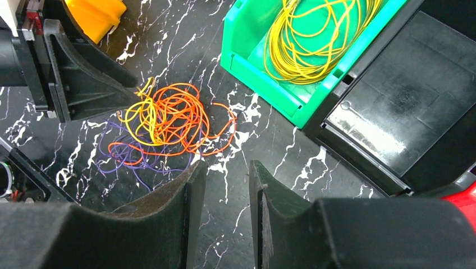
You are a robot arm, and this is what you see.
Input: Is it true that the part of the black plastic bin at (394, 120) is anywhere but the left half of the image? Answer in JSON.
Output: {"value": "yes"}
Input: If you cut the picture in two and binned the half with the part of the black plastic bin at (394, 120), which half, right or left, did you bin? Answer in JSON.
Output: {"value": "right"}
